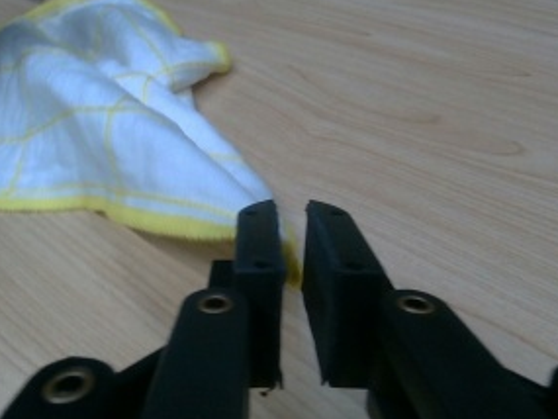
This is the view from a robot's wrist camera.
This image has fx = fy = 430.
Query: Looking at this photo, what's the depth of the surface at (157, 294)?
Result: Around 17.2 centimetres.
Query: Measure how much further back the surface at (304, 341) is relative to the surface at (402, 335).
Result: Around 9.4 centimetres.
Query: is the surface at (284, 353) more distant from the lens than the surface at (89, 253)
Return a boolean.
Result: False
